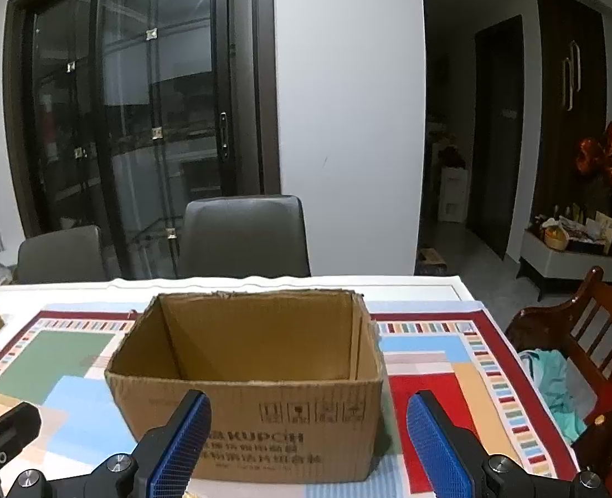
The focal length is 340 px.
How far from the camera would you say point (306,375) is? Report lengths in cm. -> 40 cm.
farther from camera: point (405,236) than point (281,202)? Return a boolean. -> True
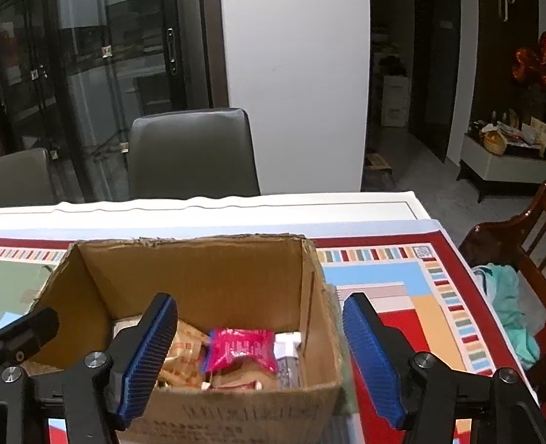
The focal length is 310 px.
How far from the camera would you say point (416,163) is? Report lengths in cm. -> 247 cm.
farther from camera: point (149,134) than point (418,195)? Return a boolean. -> False
